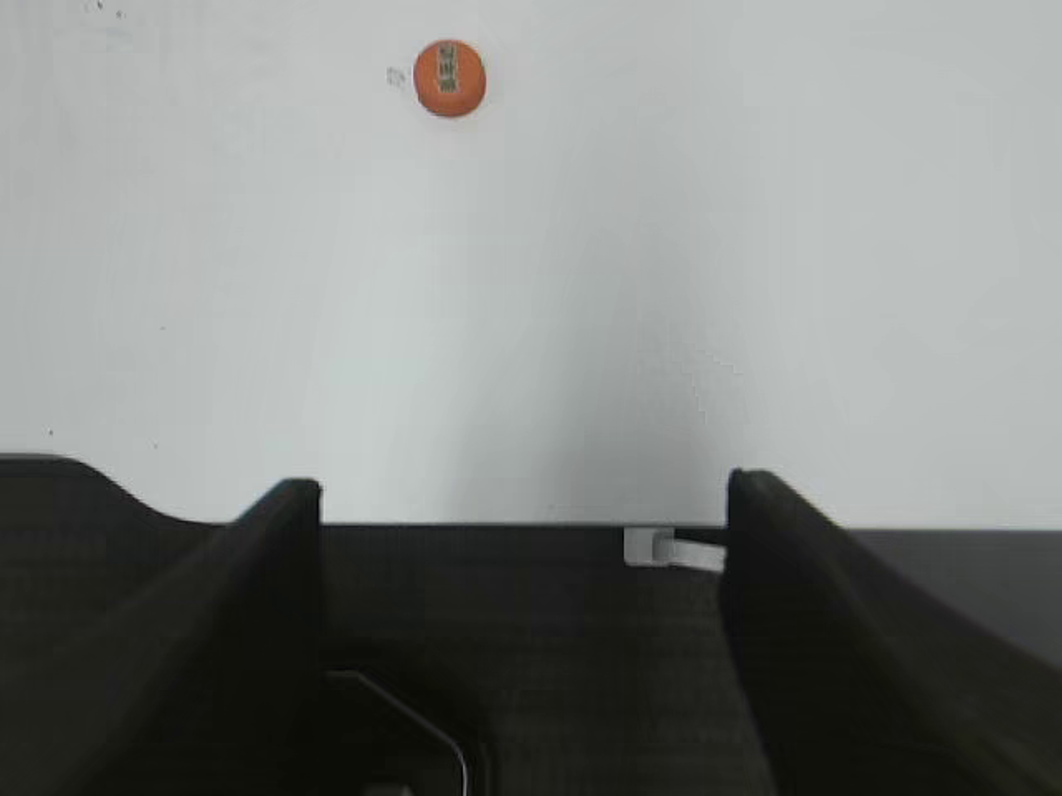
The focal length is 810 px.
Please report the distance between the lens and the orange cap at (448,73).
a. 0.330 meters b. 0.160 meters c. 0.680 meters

a

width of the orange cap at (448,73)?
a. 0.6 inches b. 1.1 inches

b

